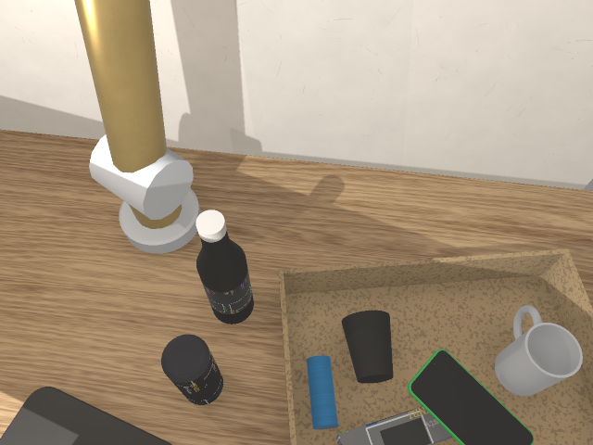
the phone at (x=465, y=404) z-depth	59 cm
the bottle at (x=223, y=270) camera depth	56 cm
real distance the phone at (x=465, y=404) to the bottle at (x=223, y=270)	33 cm
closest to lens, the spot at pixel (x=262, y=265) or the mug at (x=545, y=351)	the mug at (x=545, y=351)
